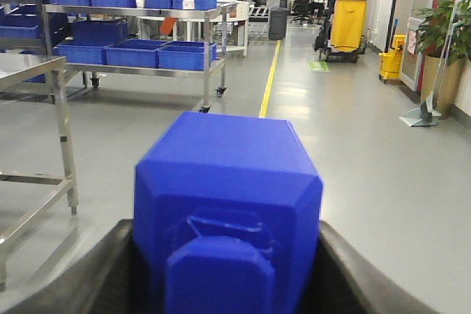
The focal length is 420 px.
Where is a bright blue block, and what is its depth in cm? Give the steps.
Position in the image: (229, 186)
Edge pixels: (134, 220), (316, 237)
Span in pixels = sqrt((316 - 134)**2 + (237 - 220)**2) = 183 px
Actual span ~ 4.6 cm
Distance = focal length * actual span / span in pixels = 420 * 4.6 / 183 = 10.6 cm
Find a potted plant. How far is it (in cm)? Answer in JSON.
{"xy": [456, 56], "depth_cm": 348.3}
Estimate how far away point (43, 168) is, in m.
2.605
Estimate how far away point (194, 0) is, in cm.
351.1
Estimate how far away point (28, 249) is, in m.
1.831
